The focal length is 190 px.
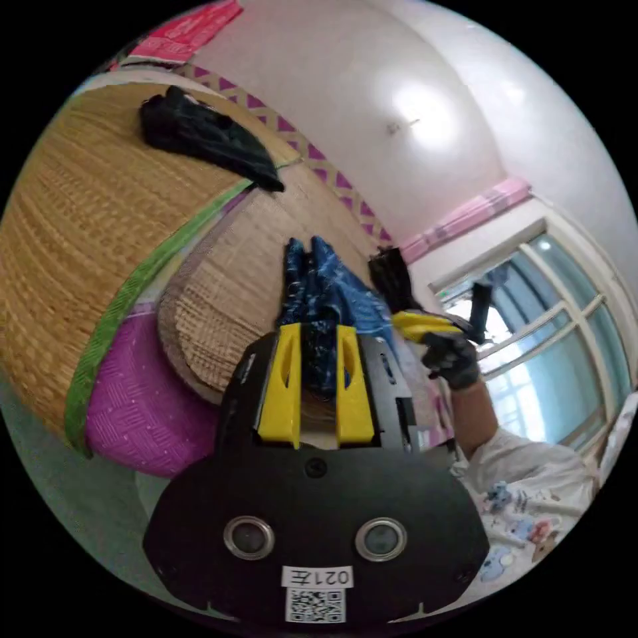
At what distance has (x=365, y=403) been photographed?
0.241ft

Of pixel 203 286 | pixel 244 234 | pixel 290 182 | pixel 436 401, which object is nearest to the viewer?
pixel 203 286

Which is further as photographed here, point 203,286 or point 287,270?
point 287,270

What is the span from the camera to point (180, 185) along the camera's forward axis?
180mm

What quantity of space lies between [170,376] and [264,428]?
0.391 feet

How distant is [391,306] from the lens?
80.9 centimetres

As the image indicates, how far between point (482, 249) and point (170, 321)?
245.1 cm

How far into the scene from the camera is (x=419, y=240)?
1.914 meters

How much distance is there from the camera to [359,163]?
151.2 centimetres

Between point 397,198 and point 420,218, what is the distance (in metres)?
0.403

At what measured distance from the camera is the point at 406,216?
1.937 meters

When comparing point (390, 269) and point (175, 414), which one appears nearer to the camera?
point (175, 414)

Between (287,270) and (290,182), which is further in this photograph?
(290,182)

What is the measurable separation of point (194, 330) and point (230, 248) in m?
0.140

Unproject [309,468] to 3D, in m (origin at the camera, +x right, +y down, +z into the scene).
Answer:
(-0.004, 0.044, 0.048)

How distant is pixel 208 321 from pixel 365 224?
7.786ft

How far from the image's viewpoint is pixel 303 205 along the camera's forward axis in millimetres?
598

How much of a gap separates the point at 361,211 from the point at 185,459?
2.427 metres

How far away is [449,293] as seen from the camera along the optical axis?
178.0cm

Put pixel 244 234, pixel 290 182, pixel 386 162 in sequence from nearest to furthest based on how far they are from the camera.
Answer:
pixel 244 234, pixel 290 182, pixel 386 162

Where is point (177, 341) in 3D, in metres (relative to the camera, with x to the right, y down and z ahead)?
(-0.121, 0.013, 0.128)

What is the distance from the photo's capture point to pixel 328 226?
0.717 m

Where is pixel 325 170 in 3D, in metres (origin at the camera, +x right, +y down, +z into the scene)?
(0.032, -1.627, 1.574)
